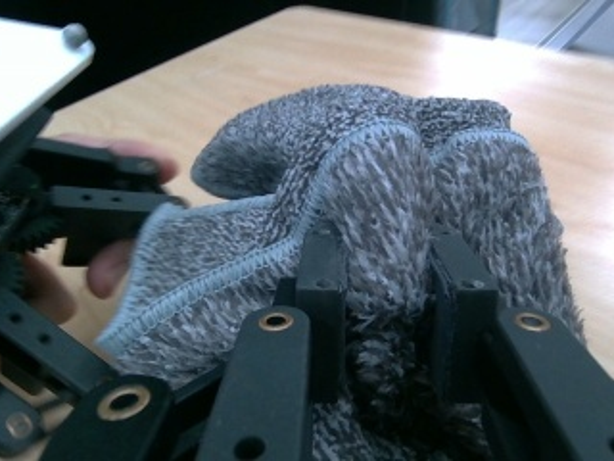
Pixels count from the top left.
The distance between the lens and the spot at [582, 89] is 35.8 centimeters.
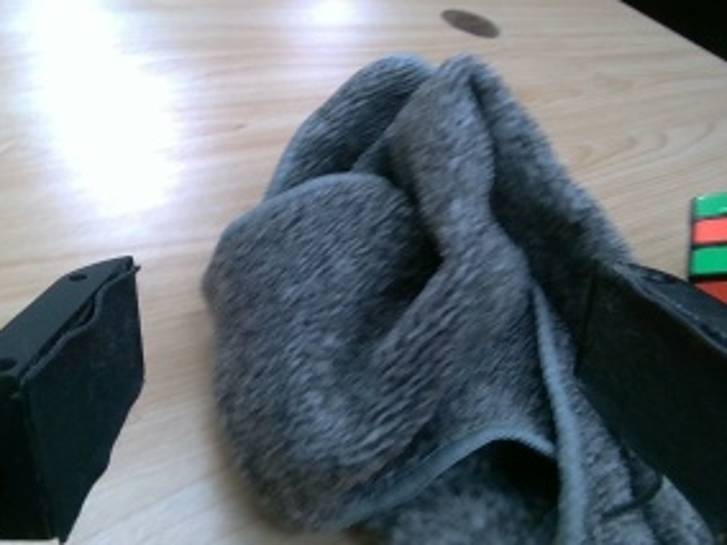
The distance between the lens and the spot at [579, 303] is 17.8 centimeters.
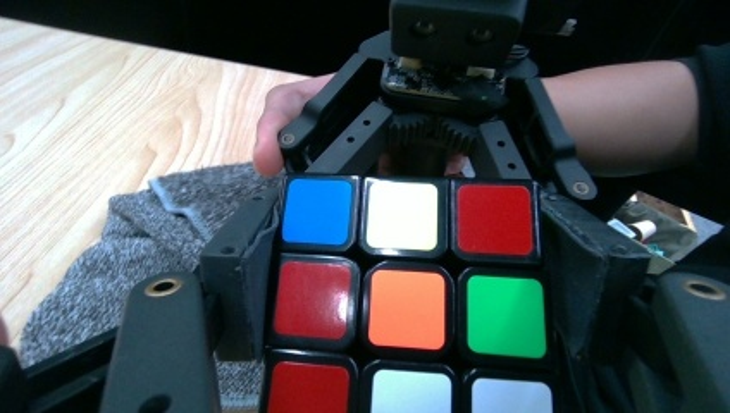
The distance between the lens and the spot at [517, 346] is 7.4 centimeters.
